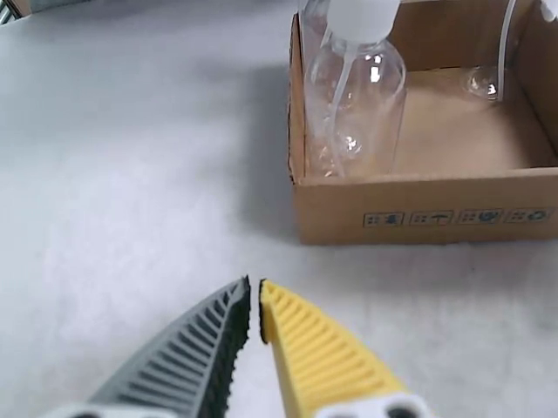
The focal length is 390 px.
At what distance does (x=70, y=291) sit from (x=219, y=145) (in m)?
0.14

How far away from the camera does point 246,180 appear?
0.28 m

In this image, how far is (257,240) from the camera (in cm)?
25.4

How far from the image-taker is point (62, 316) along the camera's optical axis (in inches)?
9.28

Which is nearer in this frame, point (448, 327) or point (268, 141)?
point (448, 327)

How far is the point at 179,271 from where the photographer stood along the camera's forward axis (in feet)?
0.81

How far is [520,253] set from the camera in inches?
9.22

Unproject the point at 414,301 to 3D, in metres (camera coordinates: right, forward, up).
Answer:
(0.074, 0.219, -0.051)

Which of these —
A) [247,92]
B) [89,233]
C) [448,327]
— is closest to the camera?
[448,327]

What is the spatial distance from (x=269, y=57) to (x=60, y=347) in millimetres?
280

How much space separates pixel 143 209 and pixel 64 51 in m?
0.24

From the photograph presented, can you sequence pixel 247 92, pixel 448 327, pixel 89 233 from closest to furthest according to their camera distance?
1. pixel 448 327
2. pixel 89 233
3. pixel 247 92

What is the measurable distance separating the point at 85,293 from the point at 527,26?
14.26 inches

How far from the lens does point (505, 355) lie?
0.671 ft

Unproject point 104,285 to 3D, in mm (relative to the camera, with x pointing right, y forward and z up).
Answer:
(-110, 246, -47)

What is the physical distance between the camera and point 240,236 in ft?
0.84

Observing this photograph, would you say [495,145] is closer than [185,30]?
Yes

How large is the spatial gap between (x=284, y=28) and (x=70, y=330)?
0.32 metres

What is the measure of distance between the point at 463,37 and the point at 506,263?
18.3 cm

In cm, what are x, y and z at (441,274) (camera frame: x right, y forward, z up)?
(9.5, 23.2, -3.8)

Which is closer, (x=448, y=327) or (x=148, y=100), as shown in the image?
(x=448, y=327)

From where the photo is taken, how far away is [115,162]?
0.31 meters

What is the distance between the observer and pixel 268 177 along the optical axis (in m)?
0.28
